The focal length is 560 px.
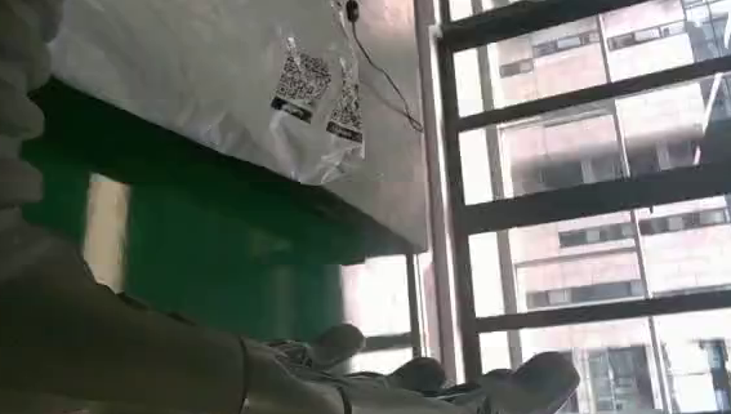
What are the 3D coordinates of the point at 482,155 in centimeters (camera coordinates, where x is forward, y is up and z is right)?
(323.5, 30.2, 69.2)

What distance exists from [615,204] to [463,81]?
1.228 meters

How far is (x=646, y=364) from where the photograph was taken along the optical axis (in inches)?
102.56

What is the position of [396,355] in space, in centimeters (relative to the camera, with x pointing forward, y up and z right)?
(75.8, -20.4, 4.4)

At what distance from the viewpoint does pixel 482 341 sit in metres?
2.974

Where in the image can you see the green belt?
(212,243)

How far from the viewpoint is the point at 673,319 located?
2583 millimetres

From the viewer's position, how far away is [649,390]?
2.575 m

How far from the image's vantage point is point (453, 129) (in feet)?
10.927

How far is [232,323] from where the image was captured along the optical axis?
495 millimetres

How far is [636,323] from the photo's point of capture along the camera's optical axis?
2660 mm

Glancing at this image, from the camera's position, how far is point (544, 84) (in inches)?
126.22
